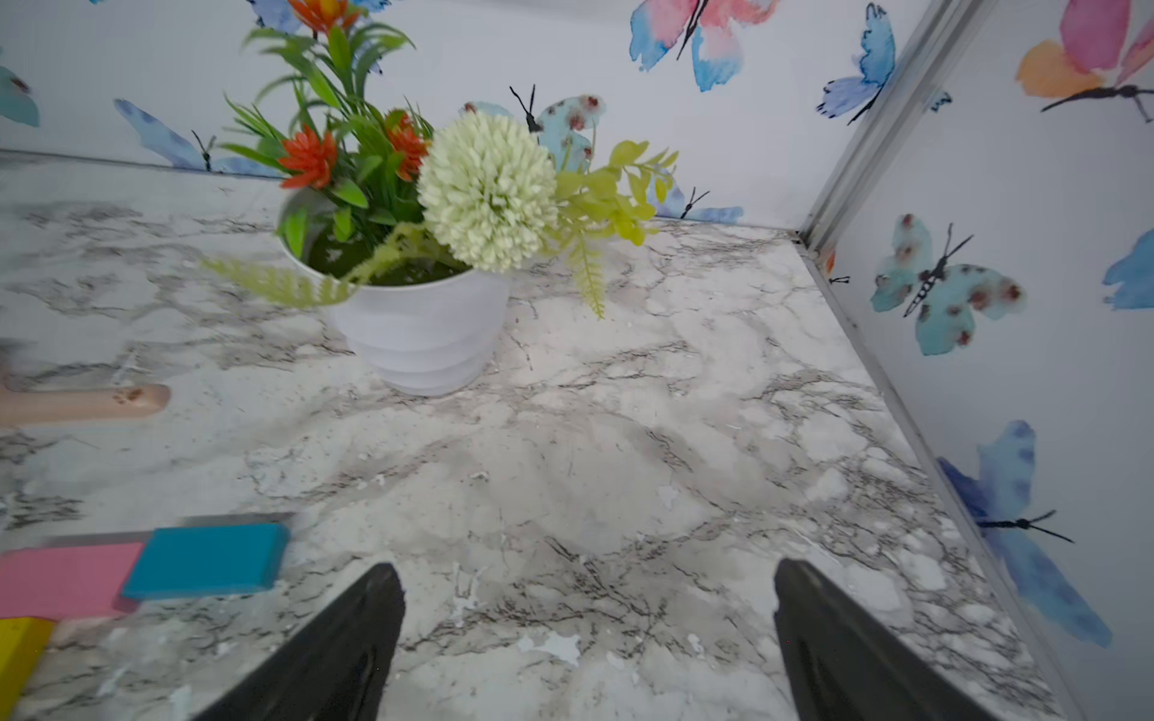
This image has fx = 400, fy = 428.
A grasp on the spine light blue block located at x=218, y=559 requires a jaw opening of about 0.033 m.
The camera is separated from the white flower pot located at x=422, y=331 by 0.224 m.
